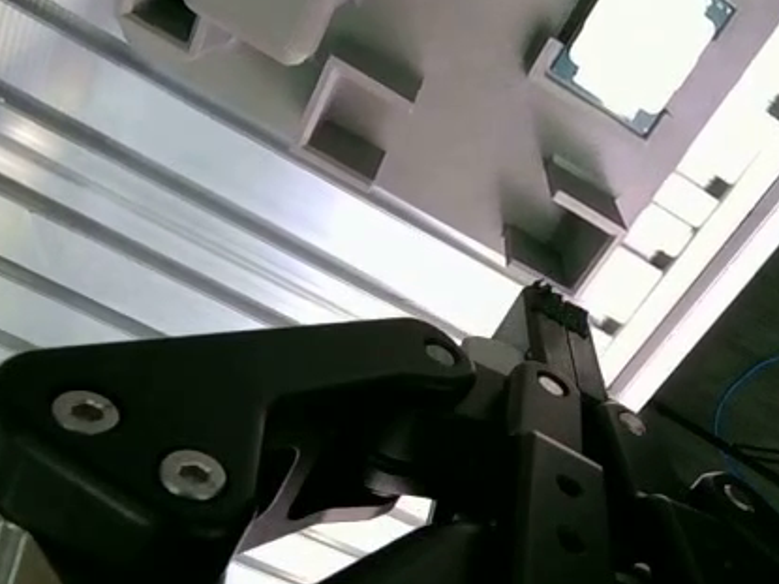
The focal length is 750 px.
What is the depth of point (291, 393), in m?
0.09
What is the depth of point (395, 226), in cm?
33.3
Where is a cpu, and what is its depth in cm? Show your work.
Location: (644, 30)
Edges: (588, 4), (687, 74)
Size in pixels = sqrt((687 - 588)^2 + (74 - 4)^2) = 121 px
True size ≈ 4.5 cm
Depth = focal length * true size / size in pixels = 750 * 4.5 / 121 = 27.9 cm
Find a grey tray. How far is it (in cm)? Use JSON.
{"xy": [445, 53], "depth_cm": 28.8}
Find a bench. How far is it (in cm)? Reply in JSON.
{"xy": [107, 260], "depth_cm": 34.2}
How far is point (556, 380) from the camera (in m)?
0.13
